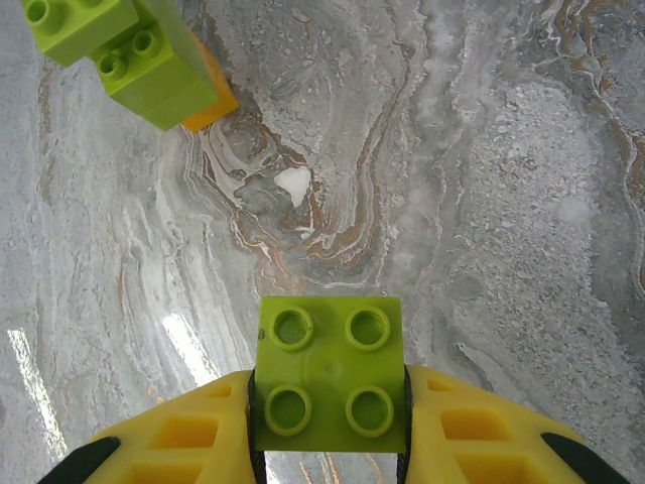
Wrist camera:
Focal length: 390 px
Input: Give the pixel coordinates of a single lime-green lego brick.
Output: (329, 375)
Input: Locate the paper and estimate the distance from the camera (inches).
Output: The camera can't see the paper from here.
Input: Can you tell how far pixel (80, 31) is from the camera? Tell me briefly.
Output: Roughly 5.1 inches from the viewpoint.
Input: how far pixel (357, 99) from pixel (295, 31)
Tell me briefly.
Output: 2.5 inches or so.
